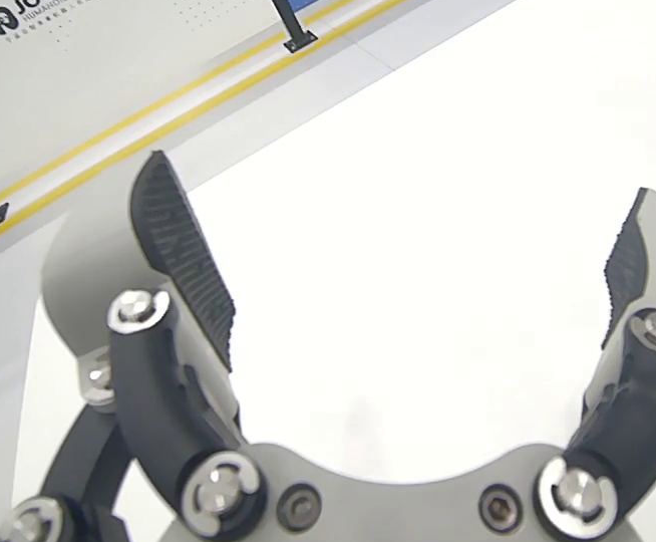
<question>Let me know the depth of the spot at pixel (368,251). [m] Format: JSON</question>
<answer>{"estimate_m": 0.342}</answer>
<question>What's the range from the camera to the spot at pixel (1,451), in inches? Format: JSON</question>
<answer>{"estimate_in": 53.1}</answer>
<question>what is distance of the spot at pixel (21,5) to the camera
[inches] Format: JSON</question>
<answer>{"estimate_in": 64.7}</answer>
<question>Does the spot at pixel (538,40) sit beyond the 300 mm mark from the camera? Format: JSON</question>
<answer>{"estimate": true}</answer>
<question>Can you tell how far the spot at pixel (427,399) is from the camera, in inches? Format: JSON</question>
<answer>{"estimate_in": 10.5}</answer>
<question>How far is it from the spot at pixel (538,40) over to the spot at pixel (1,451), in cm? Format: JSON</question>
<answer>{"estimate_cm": 151.5}</answer>
